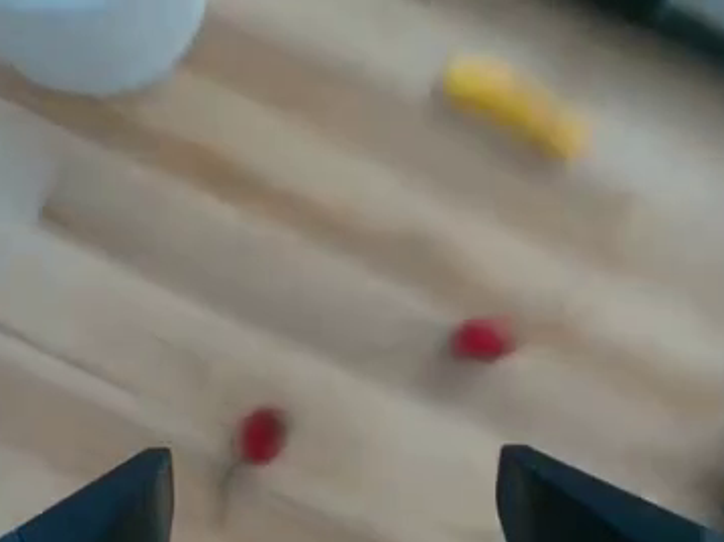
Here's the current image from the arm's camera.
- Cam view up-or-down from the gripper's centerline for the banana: up
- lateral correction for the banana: right 0.093 m
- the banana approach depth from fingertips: 0.223 m
